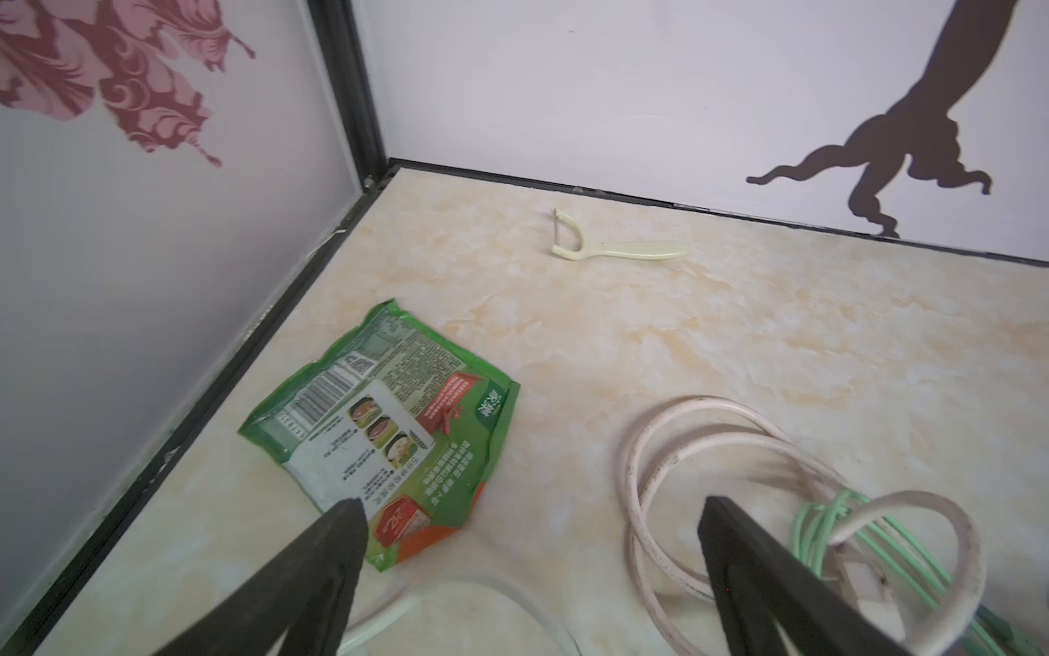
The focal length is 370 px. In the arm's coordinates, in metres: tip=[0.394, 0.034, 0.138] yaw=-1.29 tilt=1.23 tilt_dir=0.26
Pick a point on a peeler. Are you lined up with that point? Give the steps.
Peeler: pixel (619, 250)
Spot straight below the gripper: (514, 603)
Gap right in the image: about 0.097 m
Gap up in the image: about 0.259 m
Image right, in the arm's axes = (cos(yaw), sin(yaw)) = (cos(-1.29), sin(-1.29)) = (0.277, -0.961)
Image up, in the arm's axes = (-sin(yaw), cos(yaw)) = (0.961, 0.277)
Move = gap right * image right + gap up * image up = 0.097 * (0.277, -0.961) + 0.259 * (0.961, 0.277) = (0.276, -0.021) m
Goal = tip + move = (0.394, 0.034) + (0.276, -0.021) = (0.670, 0.013) m
Distance to move = sqrt(0.276^2 + (-0.021)^2) = 0.277 m
Lined up (within 0.02 m)? 0.277 >= 0.02, so no
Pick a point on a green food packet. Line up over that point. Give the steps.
Green food packet: pixel (385, 420)
Spot straight below the gripper: (514, 603)
Gap right in the image: about -0.085 m
Gap up in the image: about 0.088 m
Image right, in the arm's axes = (cos(yaw), sin(yaw)) = (cos(-1.29), sin(-1.29)) = (0.277, -0.961)
Image up, in the arm's axes = (-sin(yaw), cos(yaw)) = (0.961, 0.277)
Move = gap right * image right + gap up * image up = -0.085 * (0.277, -0.961) + 0.088 * (0.961, 0.277) = (0.061, 0.106) m
Goal = tip + move = (0.394, 0.034) + (0.061, 0.106) = (0.455, 0.140) m
Distance to move = sqrt(0.061^2 + 0.106^2) = 0.122 m
Lined up to begin with (within 0.02 m)? 0.122 >= 0.02, so no
